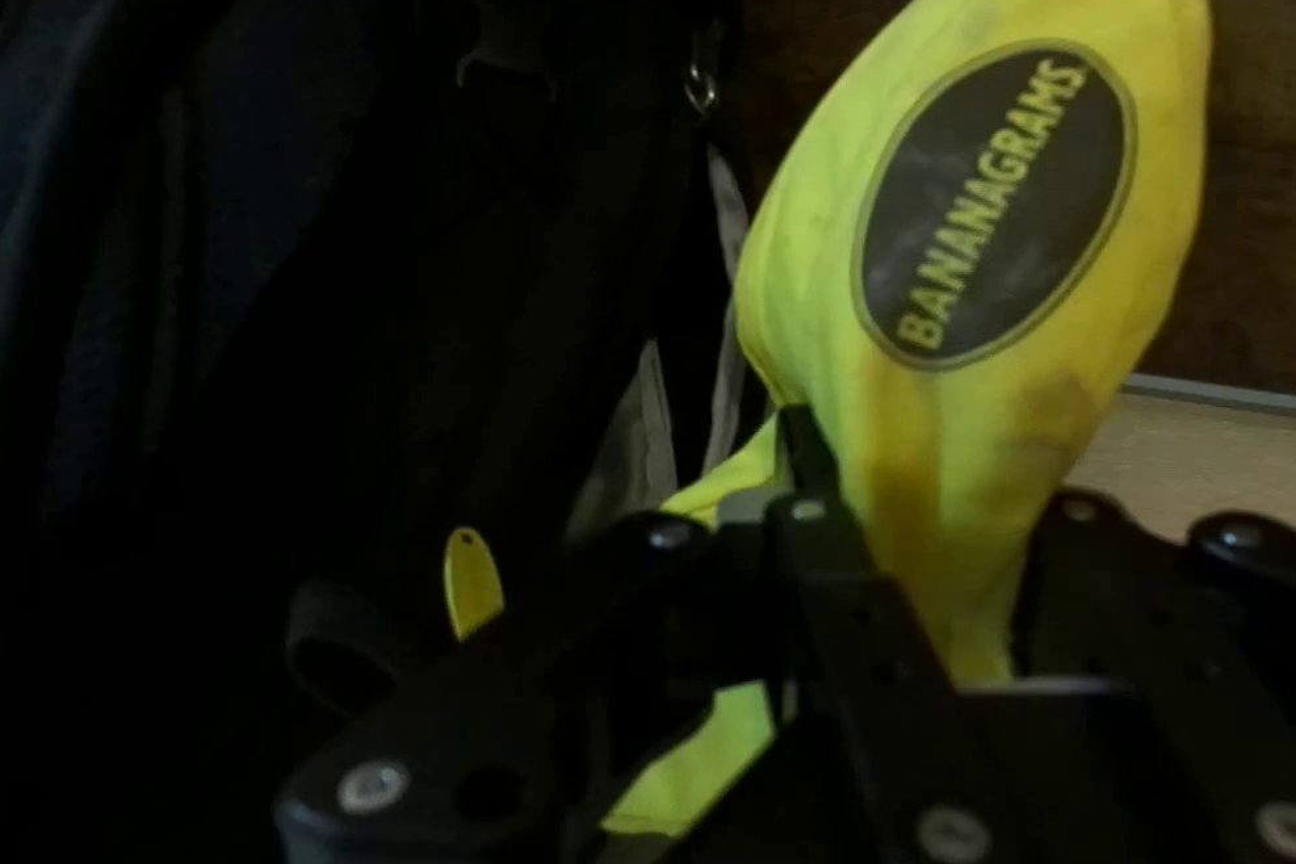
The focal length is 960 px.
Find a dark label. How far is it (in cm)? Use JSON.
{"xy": [1006, 173], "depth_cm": 12.0}
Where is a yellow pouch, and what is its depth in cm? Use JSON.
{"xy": [977, 219], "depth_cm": 12.2}
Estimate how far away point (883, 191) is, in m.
0.128
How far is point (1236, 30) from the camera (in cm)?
30.0
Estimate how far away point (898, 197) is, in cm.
12.6
